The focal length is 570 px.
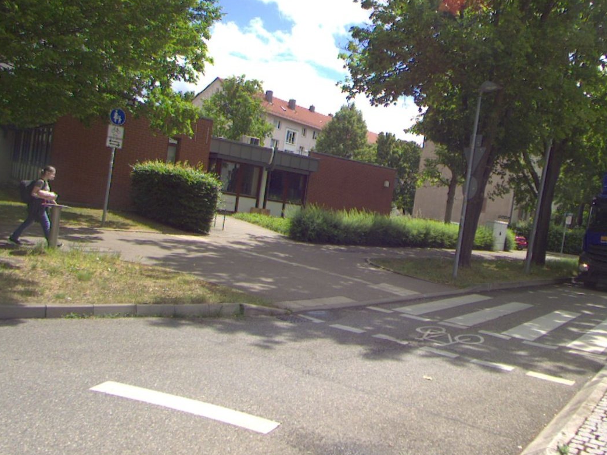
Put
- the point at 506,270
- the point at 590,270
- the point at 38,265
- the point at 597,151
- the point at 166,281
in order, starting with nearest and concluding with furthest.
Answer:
1. the point at 38,265
2. the point at 166,281
3. the point at 590,270
4. the point at 506,270
5. the point at 597,151

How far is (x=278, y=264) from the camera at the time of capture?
13.4 m

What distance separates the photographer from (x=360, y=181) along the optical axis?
101ft

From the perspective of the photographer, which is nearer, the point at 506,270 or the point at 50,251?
the point at 50,251

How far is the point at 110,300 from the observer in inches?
287

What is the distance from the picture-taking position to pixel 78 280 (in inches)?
333

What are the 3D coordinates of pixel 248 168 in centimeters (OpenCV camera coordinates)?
(-270, -281, 2881)

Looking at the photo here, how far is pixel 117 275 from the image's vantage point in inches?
366

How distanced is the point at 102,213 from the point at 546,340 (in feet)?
46.6

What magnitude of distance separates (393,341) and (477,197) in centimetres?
1054

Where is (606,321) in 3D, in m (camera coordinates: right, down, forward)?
(6.28, 1.87, 11.45)

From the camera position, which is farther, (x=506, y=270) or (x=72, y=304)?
(x=506, y=270)

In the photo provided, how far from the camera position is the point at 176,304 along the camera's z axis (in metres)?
7.54

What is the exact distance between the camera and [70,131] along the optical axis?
65.2 feet

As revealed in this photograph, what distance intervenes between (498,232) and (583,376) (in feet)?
87.5

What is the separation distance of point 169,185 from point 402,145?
61.6m

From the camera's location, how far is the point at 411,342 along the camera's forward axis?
297 inches

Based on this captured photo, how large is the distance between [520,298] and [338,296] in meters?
5.73

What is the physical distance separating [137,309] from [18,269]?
2.34 meters

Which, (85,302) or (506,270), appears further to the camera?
(506,270)

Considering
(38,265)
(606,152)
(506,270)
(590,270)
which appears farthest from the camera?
(606,152)

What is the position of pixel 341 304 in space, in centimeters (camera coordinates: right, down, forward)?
(66, 129, 982)

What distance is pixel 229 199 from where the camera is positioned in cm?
2717
